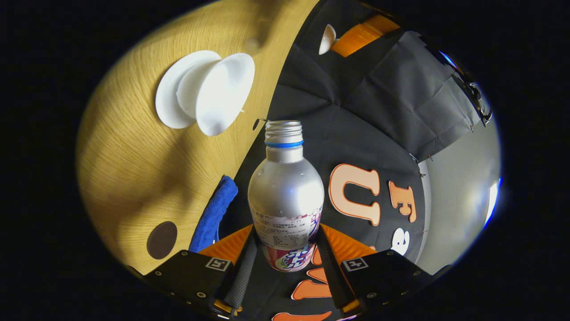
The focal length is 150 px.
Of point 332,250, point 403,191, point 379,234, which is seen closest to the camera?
point 332,250

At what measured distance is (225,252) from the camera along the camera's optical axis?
82 millimetres

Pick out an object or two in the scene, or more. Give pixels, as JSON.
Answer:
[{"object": "water bottle", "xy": [286, 196]}]

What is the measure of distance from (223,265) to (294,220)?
6.0 centimetres

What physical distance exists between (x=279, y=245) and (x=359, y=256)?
0.07 metres

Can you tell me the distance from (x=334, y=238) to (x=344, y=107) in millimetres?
879

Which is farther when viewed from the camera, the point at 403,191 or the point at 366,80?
the point at 403,191

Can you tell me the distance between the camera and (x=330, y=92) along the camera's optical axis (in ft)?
2.35

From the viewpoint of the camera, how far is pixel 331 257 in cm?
7.8

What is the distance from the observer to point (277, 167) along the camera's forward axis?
9.6 centimetres

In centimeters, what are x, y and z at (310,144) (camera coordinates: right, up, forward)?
(11.7, 10.4, 66.9)

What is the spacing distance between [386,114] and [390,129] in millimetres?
152

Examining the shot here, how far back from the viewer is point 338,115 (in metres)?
0.76

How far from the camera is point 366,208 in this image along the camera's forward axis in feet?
1.80

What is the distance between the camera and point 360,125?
2.524 feet

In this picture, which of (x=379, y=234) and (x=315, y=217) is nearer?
(x=315, y=217)

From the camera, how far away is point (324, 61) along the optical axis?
20.28 inches

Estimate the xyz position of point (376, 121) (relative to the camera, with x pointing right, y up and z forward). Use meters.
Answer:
(0.590, 0.316, 0.760)
